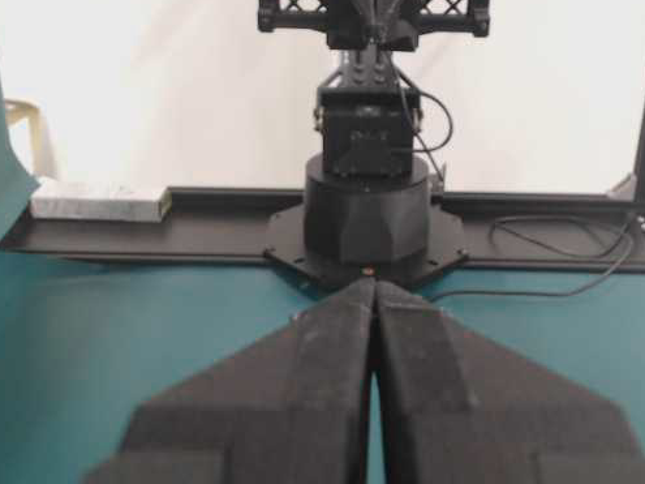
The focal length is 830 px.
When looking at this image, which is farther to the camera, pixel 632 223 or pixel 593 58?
pixel 593 58

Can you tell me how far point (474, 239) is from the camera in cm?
79.5

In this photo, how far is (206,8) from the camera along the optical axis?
1131 millimetres

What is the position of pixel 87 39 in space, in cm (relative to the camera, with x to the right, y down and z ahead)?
(-32.8, -28.3, 117.1)

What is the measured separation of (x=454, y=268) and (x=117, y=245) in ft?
1.01

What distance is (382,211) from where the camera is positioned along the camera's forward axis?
67.9 cm

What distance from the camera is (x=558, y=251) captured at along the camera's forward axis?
30.49 inches

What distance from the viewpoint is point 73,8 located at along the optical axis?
1149mm

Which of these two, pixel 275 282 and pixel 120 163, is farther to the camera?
pixel 120 163

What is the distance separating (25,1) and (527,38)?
2.258 ft

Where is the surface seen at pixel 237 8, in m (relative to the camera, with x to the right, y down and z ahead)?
(-0.114, -0.315, 1.126)

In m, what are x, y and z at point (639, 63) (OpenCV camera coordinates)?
(0.436, -0.246, 1.131)

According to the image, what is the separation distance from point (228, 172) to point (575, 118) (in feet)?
1.67

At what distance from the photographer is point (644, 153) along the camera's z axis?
2.900ft

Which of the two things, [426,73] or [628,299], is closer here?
[628,299]

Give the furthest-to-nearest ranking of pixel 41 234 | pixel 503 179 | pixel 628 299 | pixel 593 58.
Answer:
pixel 503 179 → pixel 593 58 → pixel 41 234 → pixel 628 299

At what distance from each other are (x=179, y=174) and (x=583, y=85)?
0.60 metres

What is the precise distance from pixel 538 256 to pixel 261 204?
281mm

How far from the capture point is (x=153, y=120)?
1.22m

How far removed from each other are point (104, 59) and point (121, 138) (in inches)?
4.66

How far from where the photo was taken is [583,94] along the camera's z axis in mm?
1157

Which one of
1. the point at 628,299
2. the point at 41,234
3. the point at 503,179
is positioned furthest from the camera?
the point at 503,179

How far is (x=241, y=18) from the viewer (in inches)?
44.61
